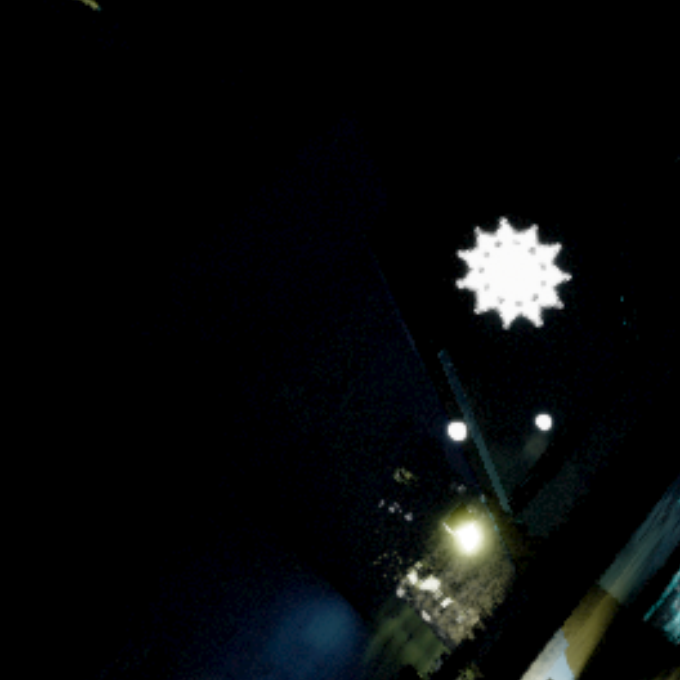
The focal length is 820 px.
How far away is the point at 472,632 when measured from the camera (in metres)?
11.7

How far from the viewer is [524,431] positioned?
9991mm

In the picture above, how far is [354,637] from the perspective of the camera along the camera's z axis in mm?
9243

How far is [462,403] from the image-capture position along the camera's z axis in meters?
8.24

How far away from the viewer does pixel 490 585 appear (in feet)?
37.3

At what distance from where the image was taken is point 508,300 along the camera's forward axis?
2.46ft

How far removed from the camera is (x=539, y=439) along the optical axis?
10432 mm

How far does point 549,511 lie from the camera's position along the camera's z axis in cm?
1154

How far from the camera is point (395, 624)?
387 inches
